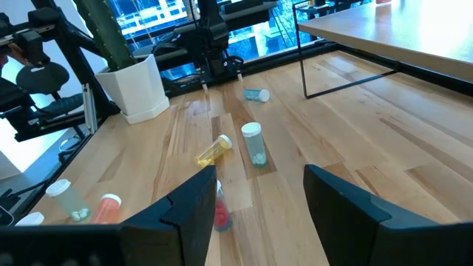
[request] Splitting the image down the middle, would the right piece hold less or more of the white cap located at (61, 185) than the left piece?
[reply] Less
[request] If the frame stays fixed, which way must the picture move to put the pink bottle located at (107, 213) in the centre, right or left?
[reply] Right
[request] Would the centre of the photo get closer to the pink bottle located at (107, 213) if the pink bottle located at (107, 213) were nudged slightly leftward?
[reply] No
